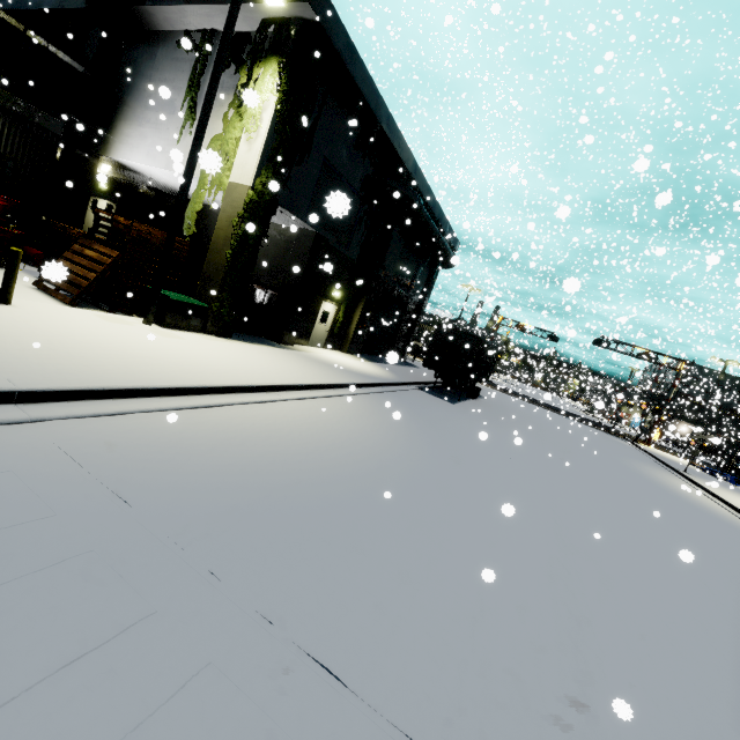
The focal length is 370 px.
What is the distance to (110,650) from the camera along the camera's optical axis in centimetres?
236

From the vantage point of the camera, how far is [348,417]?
9.54 m

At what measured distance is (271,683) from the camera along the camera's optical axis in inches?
98.4

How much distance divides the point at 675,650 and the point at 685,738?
63.8 inches

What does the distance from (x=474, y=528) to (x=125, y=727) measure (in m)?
4.92

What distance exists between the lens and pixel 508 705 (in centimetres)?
298

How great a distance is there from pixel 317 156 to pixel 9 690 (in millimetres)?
15864

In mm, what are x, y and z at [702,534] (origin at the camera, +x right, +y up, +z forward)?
(9686, -4801, 10781)

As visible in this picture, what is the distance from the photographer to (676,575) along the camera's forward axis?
7012mm

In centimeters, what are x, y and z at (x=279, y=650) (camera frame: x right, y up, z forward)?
(-68, -209, 276)

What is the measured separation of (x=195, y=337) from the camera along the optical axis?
1128cm

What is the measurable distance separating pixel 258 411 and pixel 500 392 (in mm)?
36579

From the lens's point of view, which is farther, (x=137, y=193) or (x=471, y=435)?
(x=137, y=193)

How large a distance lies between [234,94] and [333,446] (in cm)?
1265

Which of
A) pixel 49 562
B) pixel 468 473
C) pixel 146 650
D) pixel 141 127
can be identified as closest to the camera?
pixel 146 650

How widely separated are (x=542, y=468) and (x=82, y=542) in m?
11.9

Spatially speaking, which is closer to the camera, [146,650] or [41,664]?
[41,664]

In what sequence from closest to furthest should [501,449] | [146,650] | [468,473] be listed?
[146,650] < [468,473] < [501,449]

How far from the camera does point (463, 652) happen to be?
3346 millimetres

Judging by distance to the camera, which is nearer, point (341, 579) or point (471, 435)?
point (341, 579)

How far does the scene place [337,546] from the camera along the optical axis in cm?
421

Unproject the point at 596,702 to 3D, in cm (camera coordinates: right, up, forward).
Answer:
(205, -301, 335)

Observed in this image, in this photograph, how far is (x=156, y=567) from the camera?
10.2 ft
